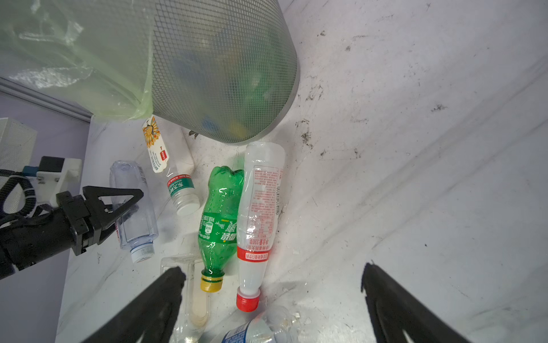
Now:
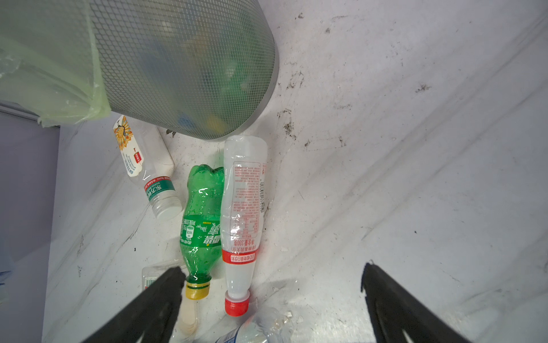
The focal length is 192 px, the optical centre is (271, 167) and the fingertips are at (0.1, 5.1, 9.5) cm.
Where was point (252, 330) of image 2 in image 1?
[261, 326]
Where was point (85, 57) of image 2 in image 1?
[141, 68]
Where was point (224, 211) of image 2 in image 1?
[242, 211]
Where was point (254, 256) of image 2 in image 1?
[267, 256]
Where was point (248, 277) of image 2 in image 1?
[260, 276]
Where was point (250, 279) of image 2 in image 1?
[261, 278]
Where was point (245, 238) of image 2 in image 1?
[260, 237]
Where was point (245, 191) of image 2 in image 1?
[263, 194]
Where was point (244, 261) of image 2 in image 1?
[258, 260]
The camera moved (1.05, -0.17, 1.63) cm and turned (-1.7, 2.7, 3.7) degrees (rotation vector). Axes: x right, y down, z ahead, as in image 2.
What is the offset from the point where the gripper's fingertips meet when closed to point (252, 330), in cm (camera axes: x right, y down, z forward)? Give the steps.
In image 1: (261, 326)
Lens distortion: small
Without the rotation = (261, 326) rotated by (1.7, -2.7, -3.7) degrees = (262, 318)
Shift in y = 318 - 330 = -12 px
Pixels from centre = 318 - 167 = 151 px
Depth = (focal length * move down - pixels from centre * move ahead) / shift = (192 * (-0.17) - 151 * 1.63) / (-12) = (-32.64 - 246.13) / (-12) = -278.77 / (-12) = 23.2 cm
Right of the camera: about -2.3 cm
Down from the camera: about 18.4 cm
From the fingertips = (right, down, depth) - fingertips = (-2.3, 18.4, 23.2) - (0.1, 5.1, 9.5) = (-2.4, 13.3, 13.7) cm
Would the fingertips close on that exact spot? no
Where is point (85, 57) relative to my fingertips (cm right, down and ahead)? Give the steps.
In image 1: (141, 68)
Lens distortion: small
Without the rotation = (141, 68) rotated by (1.7, -2.7, -3.7) degrees = (118, 66)
Shift in x = 118 - 85 = 33 px
Pixels from centre = 118 - 271 = -153 px
Depth = (focal length * move right - pixels from centre * move ahead) / shift = (192 * 1.05 - (-153) * 1.63) / 33 = (201.6 - (-249.39)) / 33 = 450.99 / 33 = 13.7 cm
Right of the camera: about -13.3 cm
Down from the camera: about -7.3 cm
From the fingertips = (right, down, depth) - fingertips = (-13.3, -7.3, 13.7) - (0.1, 5.1, 9.5) = (-13.4, -12.4, 4.2) cm
Would the fingertips close on that exact spot? no
